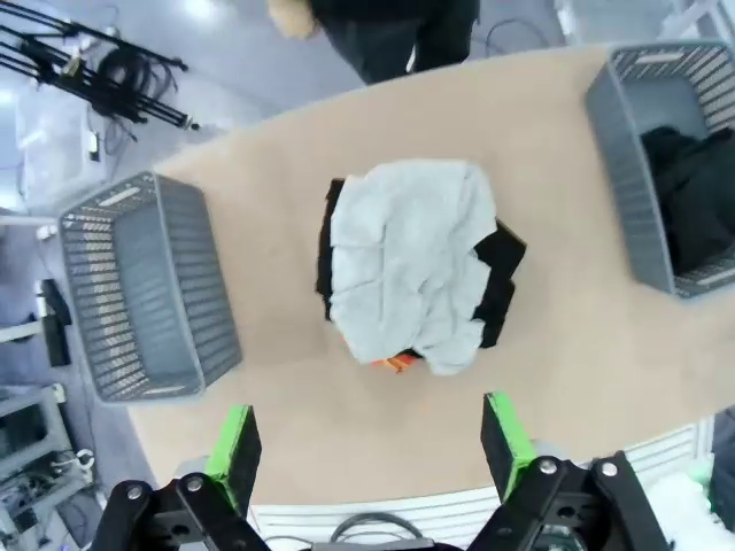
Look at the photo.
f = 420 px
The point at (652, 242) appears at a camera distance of 39.5 centimetres.
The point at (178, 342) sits 61.5 centimetres from the camera.
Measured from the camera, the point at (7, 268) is 185.2 centimetres away.
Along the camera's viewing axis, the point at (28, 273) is 180.8 centimetres out.
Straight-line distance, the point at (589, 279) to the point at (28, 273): 258.2 centimetres.
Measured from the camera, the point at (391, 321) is 42.3 centimetres away.
